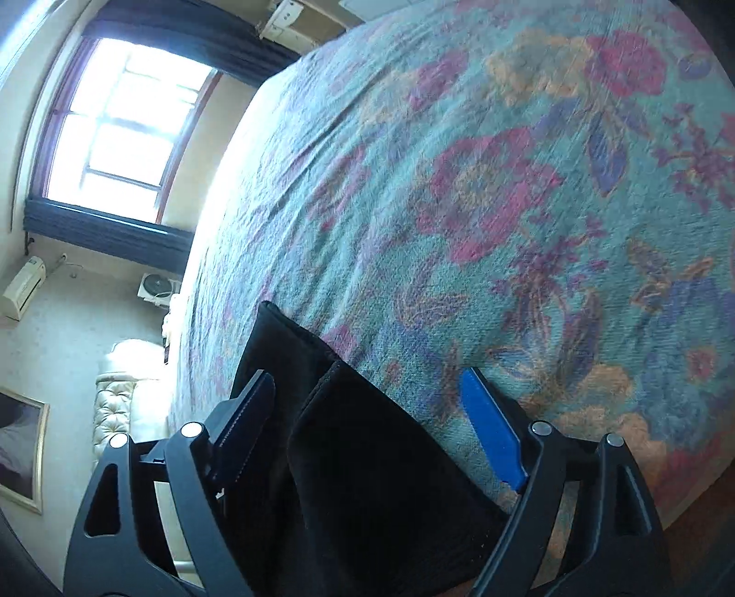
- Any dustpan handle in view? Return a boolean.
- false
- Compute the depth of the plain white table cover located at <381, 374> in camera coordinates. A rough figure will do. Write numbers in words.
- not in view
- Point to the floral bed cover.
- <528, 184>
